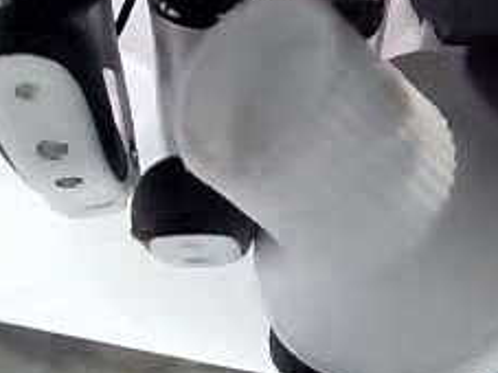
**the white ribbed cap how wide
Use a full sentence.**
For the white ribbed cap, the width is 0.025 meters.

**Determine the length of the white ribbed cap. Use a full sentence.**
The longest side of the white ribbed cap is approximately 0.036 meters.

